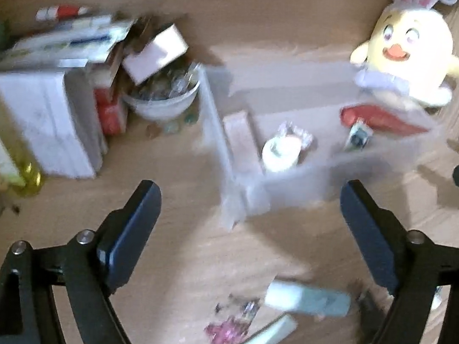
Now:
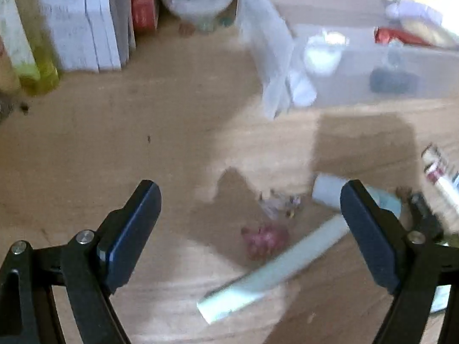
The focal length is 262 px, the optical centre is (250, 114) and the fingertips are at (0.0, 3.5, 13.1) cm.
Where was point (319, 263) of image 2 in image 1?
out of view
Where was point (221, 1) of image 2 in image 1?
[182, 104]
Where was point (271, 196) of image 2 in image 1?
[230, 300]
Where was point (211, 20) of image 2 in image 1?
[175, 120]
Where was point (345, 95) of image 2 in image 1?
[305, 194]
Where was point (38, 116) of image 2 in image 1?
[28, 218]
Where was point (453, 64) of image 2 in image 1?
[419, 139]
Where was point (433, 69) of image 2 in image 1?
[398, 148]
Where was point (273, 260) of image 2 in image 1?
out of view
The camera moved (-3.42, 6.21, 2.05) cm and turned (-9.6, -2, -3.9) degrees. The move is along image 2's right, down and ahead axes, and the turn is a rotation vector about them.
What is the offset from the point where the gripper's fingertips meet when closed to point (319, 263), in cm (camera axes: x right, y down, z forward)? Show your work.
In image 1: out of view, so can't triangulate
Depth ≈ 14.6 cm
Right of the camera ≈ 4.5 cm
Down from the camera ≈ 9.7 cm
From the fingertips = (right, down, depth) - fingertips = (4.5, 9.7, 14.6) - (0.0, 3.5, 13.1) = (4.5, 6.2, 1.5) cm
If I closed now, would that point be between the fingertips? no
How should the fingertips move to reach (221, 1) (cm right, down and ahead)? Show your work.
In image 1: (182, 104)
Lens distortion: too large to triangulate
Depth ≈ 27.9 cm
Right of the camera ≈ -3.3 cm
Down from the camera ≈ -13.0 cm
From the fingertips = (right, down, depth) - fingertips = (-3.3, -13.0, 27.9) - (0.0, 3.5, 13.1) = (-3.3, -16.5, 14.8) cm
If I closed now, would that point be between the fingertips? no
